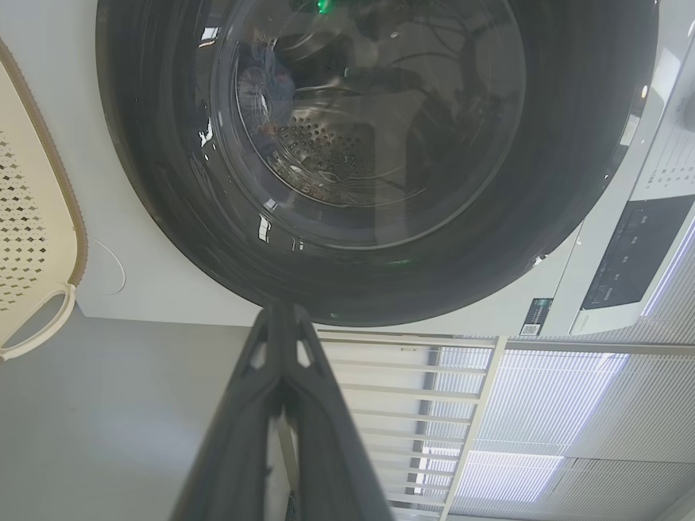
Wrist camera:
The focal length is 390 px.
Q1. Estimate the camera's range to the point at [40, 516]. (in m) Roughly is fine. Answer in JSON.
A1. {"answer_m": 0.49}

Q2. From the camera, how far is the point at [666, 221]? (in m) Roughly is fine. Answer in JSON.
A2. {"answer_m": 0.41}

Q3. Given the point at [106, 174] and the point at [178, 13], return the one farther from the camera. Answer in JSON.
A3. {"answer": "point at [106, 174]"}

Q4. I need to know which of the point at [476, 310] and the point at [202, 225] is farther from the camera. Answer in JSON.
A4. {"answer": "point at [476, 310]"}

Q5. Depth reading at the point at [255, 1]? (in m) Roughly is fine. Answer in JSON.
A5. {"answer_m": 0.33}

